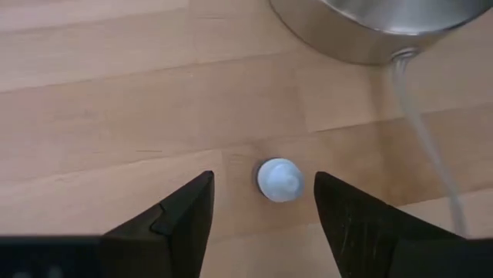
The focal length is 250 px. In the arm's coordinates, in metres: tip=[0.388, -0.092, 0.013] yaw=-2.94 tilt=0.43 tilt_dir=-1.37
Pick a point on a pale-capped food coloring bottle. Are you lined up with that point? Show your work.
Pale-capped food coloring bottle: pixel (280, 180)
Going straight down, the gripper lands at: (270, 182)
Offset right in the image ≈ 0.003 m
Offset up in the image ≈ 0.001 m
Image right, in the arm's axes = (cos(yaw), sin(yaw)) = (cos(-2.94), sin(-2.94)) = (-0.980, -0.200)
Image up, in the arm's axes = (-sin(yaw), cos(yaw)) = (0.200, -0.980)
Move = offset right * image right + offset up * image up = 0.003 * (-0.980, -0.200) + 0.001 * (0.200, -0.980) = (-0.003, -0.002) m
Target = tip + move = (0.388, -0.092) + (-0.003, -0.002) = (0.385, -0.094) m
Length of the move = sqrt((-0.003)^2 + (-0.002)^2) = 0.004 m
Lined up (within 0.02 m)? 0.004 < 0.02, so yes
